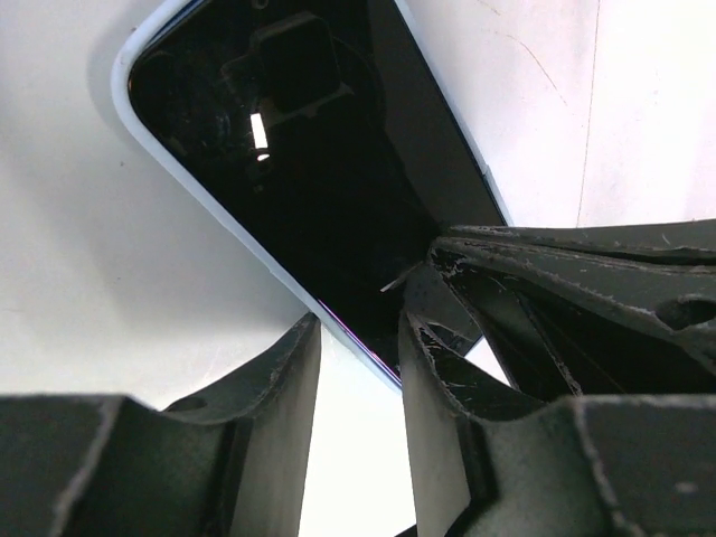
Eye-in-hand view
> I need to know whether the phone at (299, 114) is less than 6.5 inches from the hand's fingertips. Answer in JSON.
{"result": true}
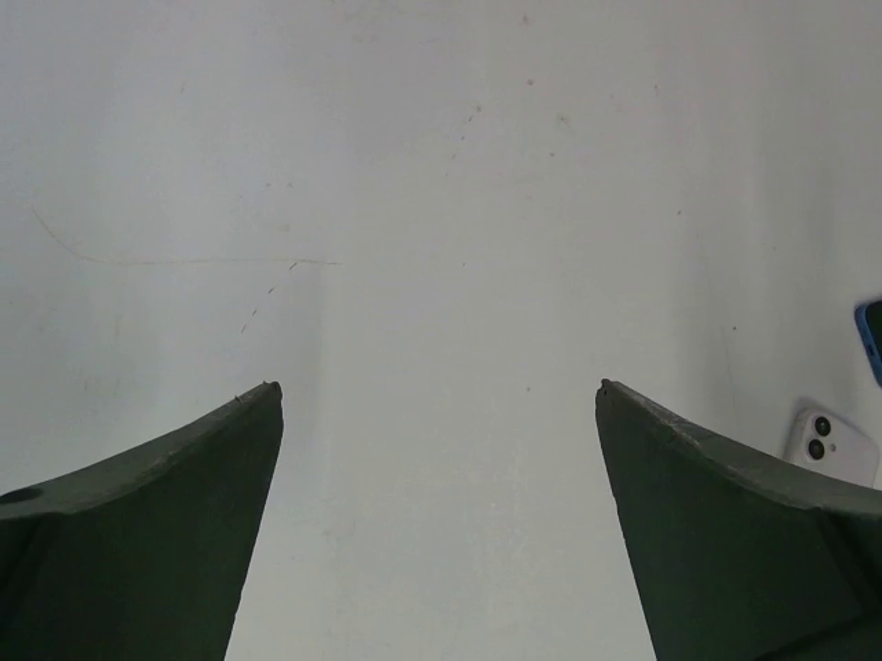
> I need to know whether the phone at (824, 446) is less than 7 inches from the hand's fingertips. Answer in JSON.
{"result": false}
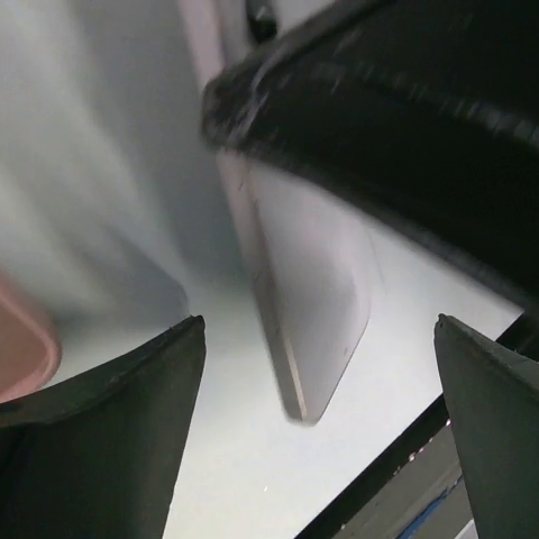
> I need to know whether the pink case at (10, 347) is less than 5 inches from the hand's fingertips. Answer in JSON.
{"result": true}
